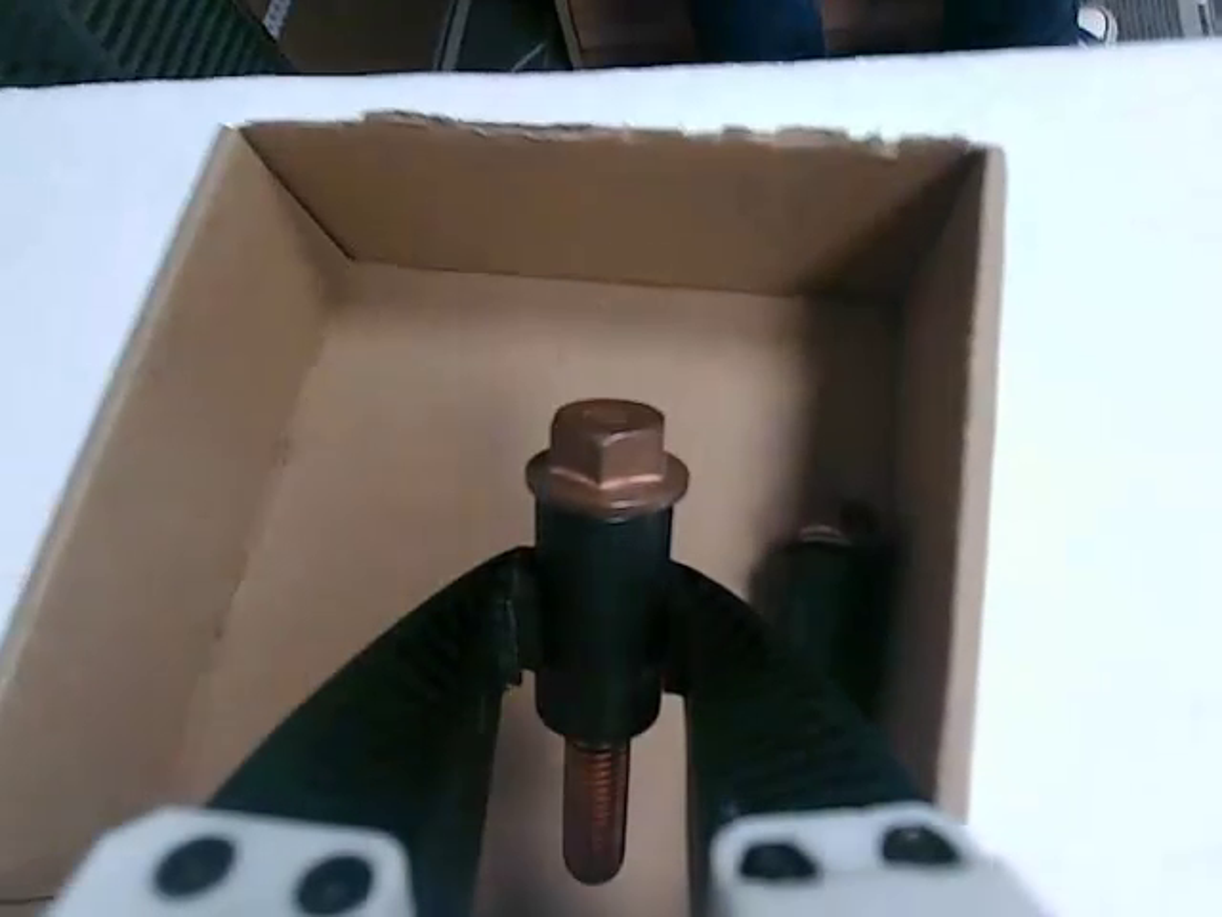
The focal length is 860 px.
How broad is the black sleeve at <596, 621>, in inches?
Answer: 0.7 inches
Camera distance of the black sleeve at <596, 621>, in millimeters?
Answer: 121 millimeters
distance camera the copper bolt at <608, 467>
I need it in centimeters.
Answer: 11.4 centimeters
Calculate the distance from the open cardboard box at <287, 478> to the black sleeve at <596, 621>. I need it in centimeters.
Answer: 12.0 centimeters
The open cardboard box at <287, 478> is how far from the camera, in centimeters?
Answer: 20.9 centimeters
